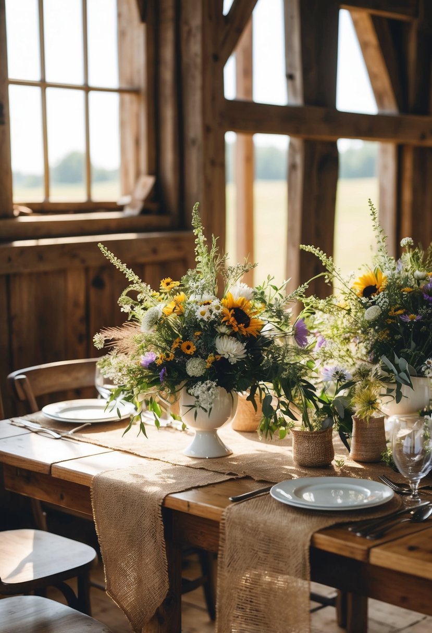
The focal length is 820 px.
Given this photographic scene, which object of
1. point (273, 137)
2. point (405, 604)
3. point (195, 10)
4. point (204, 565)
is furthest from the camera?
point (273, 137)

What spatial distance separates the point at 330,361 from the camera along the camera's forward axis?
1.99 metres

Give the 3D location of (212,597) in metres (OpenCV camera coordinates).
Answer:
(-0.01, 0.98, 2.85)

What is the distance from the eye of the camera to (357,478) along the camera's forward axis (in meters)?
1.71

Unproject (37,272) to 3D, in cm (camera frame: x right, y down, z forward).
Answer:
(-66, -16, 306)

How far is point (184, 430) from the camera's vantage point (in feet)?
7.05

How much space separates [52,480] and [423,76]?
350 centimetres

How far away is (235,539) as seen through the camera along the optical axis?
1503 mm

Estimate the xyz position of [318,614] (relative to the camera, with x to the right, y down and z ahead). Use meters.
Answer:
(0.36, 1.05, 2.88)

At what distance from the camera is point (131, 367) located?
1.87 m

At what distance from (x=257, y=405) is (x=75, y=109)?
1.74 meters

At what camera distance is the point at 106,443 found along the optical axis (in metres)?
2.03

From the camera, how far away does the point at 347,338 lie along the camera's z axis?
2.01 m

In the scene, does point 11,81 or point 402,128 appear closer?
point 11,81

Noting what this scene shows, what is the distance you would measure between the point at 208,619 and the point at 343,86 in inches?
109

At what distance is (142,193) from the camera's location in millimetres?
3562

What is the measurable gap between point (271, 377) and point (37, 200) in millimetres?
1796

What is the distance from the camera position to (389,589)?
139 centimetres

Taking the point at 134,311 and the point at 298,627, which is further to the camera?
the point at 134,311

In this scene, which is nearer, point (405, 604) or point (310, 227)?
point (405, 604)

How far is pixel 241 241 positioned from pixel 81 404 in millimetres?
2052

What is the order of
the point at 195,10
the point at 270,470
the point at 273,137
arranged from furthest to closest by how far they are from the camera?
the point at 273,137, the point at 195,10, the point at 270,470

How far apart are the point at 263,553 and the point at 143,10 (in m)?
2.66
